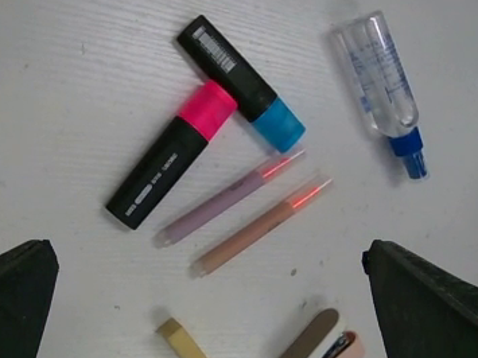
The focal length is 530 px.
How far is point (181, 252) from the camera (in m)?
0.35
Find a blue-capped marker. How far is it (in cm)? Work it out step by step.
Pixel: (217, 58)
Opposite edges: (187, 26), (295, 142)
Size in pixels = √((295 - 187)² + (142 - 26)²) = 158 px
Real size ≈ 10.4 cm
Depth = focal length · real size / size in pixels = 530 · 10.4 / 158 = 34.9 cm
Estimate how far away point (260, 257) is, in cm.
37.2
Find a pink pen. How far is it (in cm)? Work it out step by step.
Pixel: (261, 174)
Opposite edges: (157, 243), (302, 149)
Size in pixels = √((302 - 157)² + (243 - 149)²) = 173 px
Real size ≈ 12.0 cm
Depth = focal length · real size / size in pixels = 530 · 12.0 / 173 = 36.8 cm
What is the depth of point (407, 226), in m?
0.42
